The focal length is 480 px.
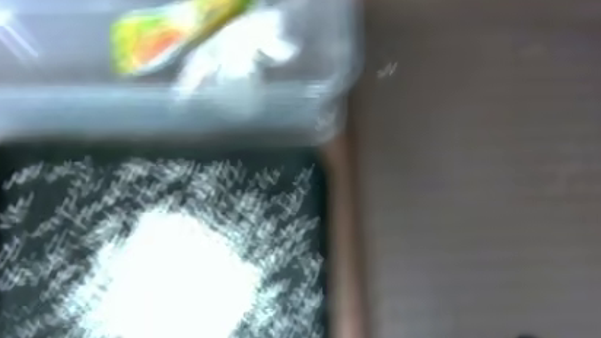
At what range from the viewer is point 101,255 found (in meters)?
0.368

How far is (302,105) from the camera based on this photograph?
338 mm

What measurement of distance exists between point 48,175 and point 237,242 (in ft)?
0.544

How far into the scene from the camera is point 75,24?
1.347 feet

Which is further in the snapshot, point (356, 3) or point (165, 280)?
point (356, 3)

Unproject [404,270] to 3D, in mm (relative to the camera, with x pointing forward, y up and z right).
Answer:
(382, -82, 84)

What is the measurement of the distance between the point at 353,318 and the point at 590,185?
0.763ft

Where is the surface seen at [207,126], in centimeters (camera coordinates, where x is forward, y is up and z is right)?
(37.3, 3.3, -7.3)

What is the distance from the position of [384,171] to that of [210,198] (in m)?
0.146

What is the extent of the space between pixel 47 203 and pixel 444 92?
348 mm

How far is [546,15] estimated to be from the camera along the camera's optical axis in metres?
0.449

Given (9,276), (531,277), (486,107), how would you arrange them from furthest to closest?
1. (486,107)
2. (531,277)
3. (9,276)

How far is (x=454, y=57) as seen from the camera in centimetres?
43.3

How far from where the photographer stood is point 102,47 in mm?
408

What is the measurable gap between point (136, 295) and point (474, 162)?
300 millimetres

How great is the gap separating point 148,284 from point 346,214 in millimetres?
169

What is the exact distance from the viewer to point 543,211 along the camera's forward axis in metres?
0.403

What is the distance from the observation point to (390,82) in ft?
1.387

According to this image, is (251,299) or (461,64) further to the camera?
(461,64)

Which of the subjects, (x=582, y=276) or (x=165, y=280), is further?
(x=582, y=276)

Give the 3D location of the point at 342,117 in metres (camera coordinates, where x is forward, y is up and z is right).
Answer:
(0.408, 0.043, 0.035)

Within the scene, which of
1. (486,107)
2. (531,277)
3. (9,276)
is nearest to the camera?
(9,276)

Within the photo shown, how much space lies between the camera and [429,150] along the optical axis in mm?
410
